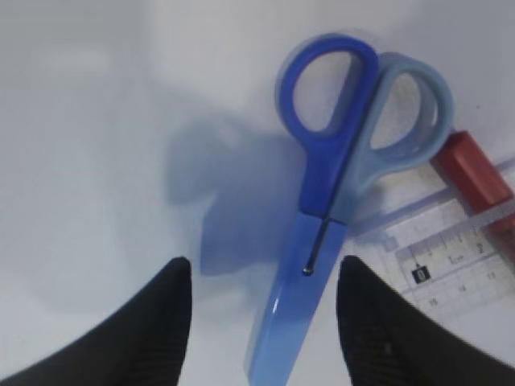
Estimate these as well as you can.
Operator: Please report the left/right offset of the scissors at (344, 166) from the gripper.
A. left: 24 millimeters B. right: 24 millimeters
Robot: B
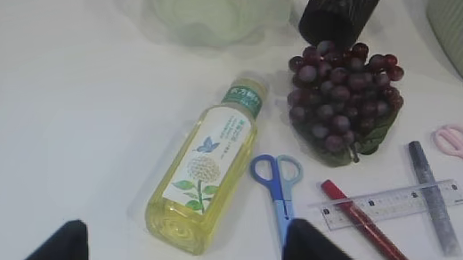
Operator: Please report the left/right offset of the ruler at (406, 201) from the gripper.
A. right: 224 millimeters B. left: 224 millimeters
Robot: A
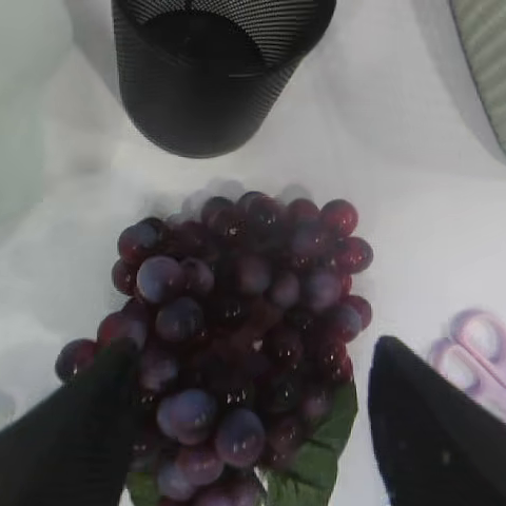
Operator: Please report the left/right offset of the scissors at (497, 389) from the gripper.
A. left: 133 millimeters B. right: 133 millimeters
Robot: B
